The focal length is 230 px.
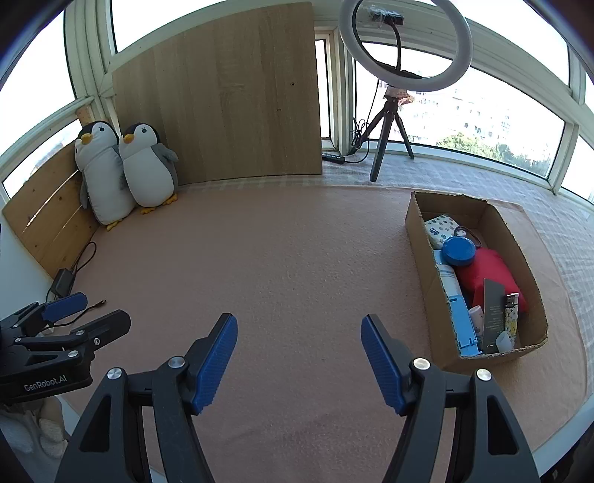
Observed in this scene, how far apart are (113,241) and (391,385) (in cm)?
60.6

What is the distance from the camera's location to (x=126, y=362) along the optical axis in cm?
23.9

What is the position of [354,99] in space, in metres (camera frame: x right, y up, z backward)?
(0.133, 0.375, -0.438)

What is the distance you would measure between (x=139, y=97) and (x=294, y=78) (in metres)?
0.409

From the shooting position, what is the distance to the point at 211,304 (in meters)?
0.296

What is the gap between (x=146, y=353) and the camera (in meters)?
0.249

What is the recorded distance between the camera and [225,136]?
0.450m

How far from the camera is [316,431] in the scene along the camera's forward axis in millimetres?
184

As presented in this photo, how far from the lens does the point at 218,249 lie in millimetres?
363

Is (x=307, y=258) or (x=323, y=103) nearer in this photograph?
(x=307, y=258)

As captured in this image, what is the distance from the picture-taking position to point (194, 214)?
0.438 meters

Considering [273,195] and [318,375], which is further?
[273,195]

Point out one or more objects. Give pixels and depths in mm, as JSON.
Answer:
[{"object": "tripod", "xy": [389, 110], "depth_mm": 391}, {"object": "light-blue case", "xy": [462, 320], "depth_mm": 202}, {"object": "blue round lid", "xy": [459, 251], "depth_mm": 249}, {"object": "red pouch", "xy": [486, 271], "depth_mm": 221}, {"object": "cardboard box", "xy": [421, 223], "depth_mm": 271}, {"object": "pink mat", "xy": [290, 260], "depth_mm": 333}]

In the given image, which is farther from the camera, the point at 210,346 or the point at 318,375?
the point at 318,375

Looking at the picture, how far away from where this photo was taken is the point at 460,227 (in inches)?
11.63

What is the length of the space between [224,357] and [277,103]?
0.471 metres

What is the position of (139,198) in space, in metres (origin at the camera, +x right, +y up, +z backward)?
(-0.379, 0.140, -0.440)

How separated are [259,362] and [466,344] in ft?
0.767
